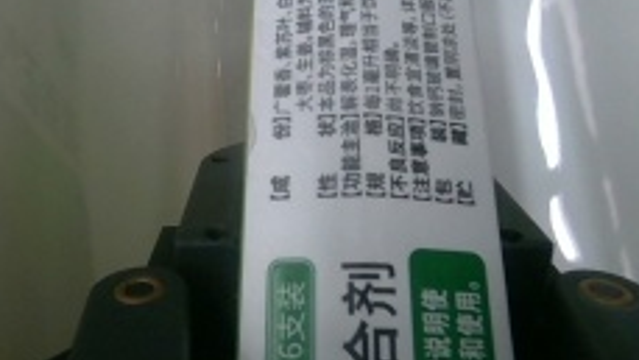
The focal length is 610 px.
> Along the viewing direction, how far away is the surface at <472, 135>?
79 mm
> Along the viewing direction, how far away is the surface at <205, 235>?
82 mm
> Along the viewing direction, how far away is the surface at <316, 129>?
77 mm
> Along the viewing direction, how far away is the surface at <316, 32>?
82 mm
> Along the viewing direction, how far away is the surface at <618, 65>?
196 mm
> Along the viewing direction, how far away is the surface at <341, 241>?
72 mm
